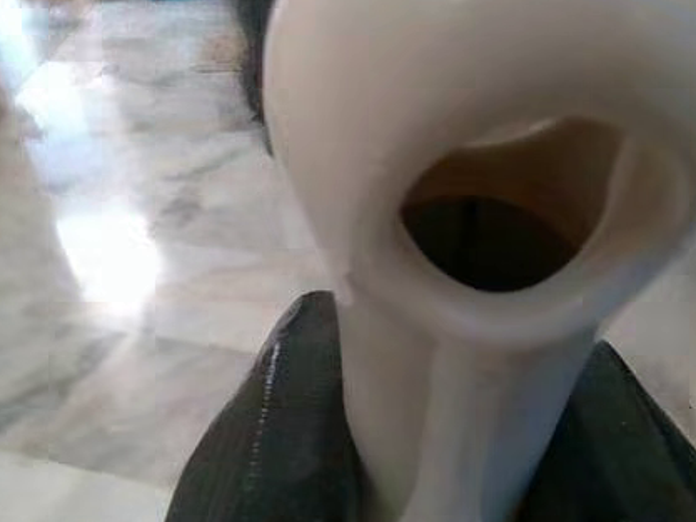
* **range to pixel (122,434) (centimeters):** 103.6
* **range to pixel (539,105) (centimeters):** 6.3
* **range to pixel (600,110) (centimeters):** 6.3
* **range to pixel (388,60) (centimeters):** 6.0
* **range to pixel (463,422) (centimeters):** 6.0
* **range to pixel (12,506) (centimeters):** 94.8
